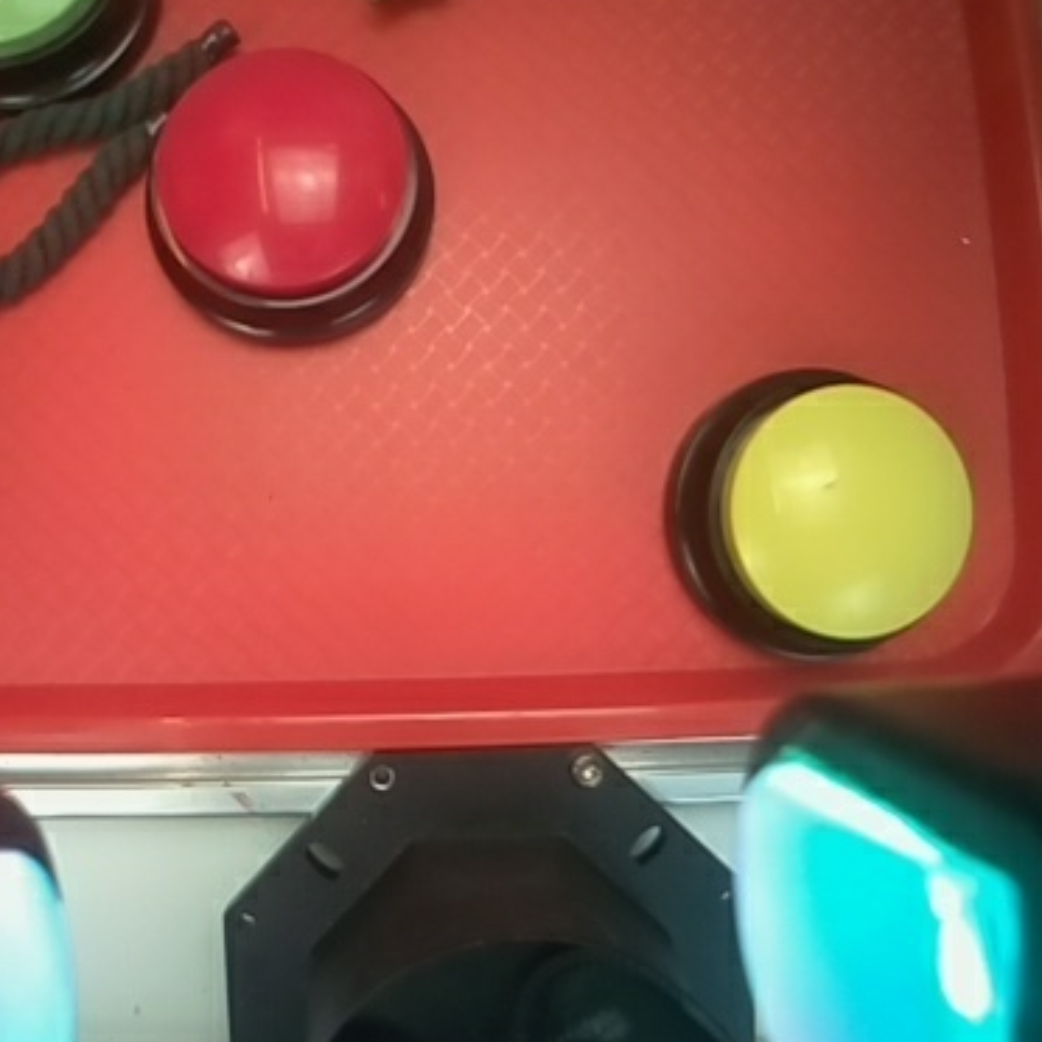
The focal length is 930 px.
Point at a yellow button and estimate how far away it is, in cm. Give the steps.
Pixel: (847, 516)
Edge pixels: (793, 402), (905, 625)
Apparent span = sqrt((905 - 793)^2 + (625 - 402)^2) = 250 px
Real span: about 6.9 cm
Depth = focal length * real span / apparent span = 930 * 6.9 / 250 = 25.7 cm
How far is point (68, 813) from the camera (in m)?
0.281
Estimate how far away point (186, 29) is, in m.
0.293
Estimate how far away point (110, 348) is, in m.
0.288
